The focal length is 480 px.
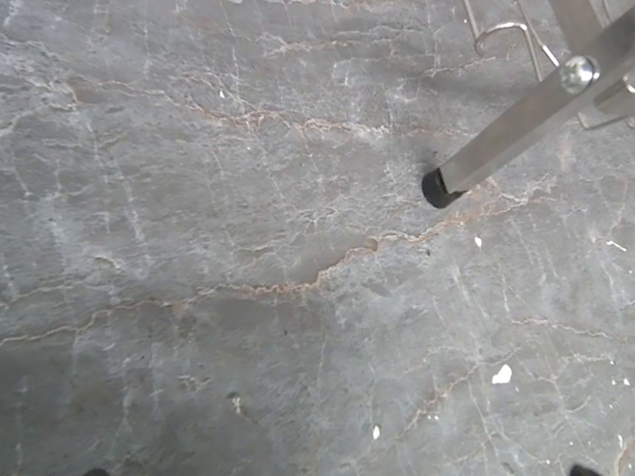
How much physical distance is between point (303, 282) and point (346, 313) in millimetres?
19

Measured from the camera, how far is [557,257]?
0.23m

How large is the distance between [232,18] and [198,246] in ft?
0.30

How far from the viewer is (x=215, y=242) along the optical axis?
164 millimetres

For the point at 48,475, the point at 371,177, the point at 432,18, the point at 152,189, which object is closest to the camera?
the point at 48,475

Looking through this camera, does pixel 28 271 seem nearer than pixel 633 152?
Yes

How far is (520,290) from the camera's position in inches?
8.51

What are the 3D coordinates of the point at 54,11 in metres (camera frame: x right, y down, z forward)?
(-0.087, -0.071, 0.163)

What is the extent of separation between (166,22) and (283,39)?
1.85 inches

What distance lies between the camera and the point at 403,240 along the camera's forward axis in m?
0.20

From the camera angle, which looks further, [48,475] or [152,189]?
[152,189]

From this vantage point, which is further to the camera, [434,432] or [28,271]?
[434,432]

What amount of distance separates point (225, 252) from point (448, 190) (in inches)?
3.75

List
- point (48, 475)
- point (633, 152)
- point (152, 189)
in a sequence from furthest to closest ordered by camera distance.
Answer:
point (633, 152), point (152, 189), point (48, 475)

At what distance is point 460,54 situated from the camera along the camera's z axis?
0.811 ft

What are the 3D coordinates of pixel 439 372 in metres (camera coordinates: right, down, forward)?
(0.047, 0.048, 0.186)

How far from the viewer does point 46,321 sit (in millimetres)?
138

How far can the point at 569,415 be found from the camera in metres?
0.21

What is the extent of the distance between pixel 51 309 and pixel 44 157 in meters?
0.04

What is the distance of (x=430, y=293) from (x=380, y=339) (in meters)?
0.03

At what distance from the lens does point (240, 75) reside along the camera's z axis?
186 mm

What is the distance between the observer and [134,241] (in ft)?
0.50

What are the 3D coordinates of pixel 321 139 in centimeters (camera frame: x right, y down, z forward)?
(0.2, -3.7, 19.4)
